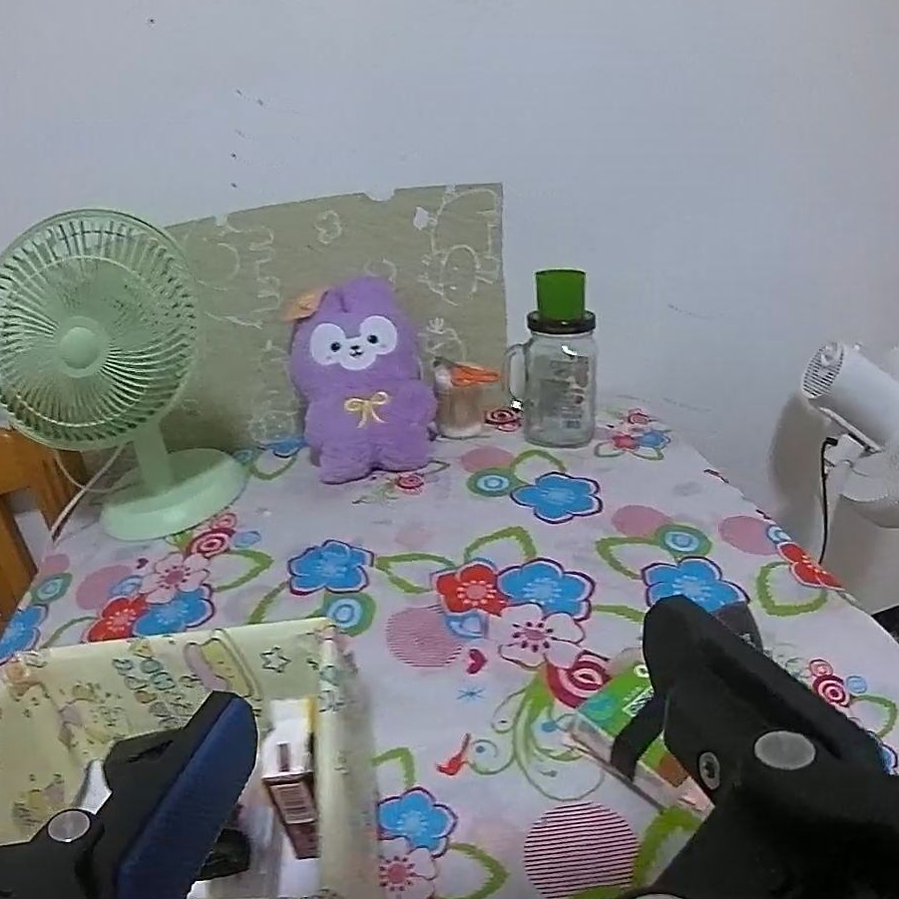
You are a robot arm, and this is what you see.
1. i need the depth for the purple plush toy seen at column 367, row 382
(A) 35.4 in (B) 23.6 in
(B)
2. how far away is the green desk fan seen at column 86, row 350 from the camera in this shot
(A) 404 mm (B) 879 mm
(A)
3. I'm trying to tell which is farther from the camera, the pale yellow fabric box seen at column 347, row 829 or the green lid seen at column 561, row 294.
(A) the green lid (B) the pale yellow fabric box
(A)
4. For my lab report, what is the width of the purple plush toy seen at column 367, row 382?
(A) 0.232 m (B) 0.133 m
(B)
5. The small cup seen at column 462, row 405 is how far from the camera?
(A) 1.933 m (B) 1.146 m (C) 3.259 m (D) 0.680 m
(D)
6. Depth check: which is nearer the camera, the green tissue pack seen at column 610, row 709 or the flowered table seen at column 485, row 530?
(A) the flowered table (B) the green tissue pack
(B)
